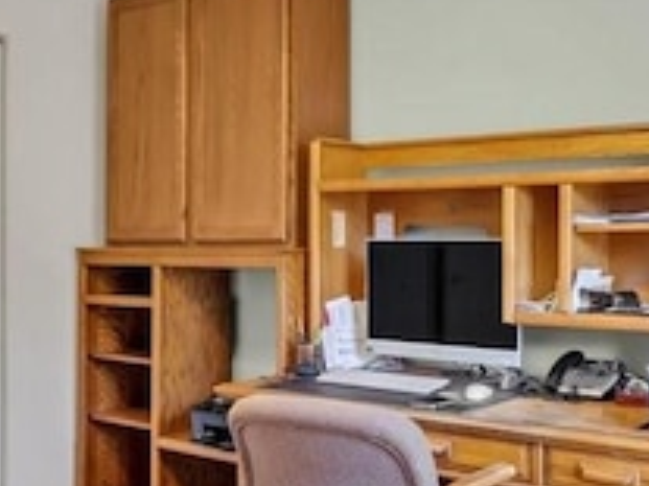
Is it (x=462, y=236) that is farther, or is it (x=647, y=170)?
(x=462, y=236)

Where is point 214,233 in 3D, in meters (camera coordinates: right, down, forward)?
(-0.41, -0.03, 3.70)

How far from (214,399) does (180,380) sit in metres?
0.16

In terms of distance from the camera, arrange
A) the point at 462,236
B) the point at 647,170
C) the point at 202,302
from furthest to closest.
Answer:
the point at 202,302 → the point at 462,236 → the point at 647,170

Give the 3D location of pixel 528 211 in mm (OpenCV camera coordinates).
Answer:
(632, -95, 2877)

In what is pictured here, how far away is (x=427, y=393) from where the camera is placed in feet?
8.94

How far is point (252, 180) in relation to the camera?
3.57 meters

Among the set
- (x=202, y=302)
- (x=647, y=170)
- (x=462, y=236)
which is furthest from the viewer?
(x=202, y=302)

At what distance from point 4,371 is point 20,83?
1.17 meters

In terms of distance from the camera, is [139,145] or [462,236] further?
[139,145]

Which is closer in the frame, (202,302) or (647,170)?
(647,170)

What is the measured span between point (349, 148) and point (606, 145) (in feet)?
3.26

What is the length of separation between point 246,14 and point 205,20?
0.22 m

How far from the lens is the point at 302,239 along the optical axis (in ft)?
11.4

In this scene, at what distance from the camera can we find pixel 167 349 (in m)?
3.84

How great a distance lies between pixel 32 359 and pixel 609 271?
2431mm

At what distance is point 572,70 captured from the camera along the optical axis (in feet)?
10.0

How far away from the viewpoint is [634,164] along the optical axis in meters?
2.77

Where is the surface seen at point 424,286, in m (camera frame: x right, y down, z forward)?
(0.34, 0.14, 3.08)

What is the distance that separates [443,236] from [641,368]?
32.3 inches

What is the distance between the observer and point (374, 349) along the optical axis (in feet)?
10.6

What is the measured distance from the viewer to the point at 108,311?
4238 millimetres

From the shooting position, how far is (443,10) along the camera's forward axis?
11.1 feet
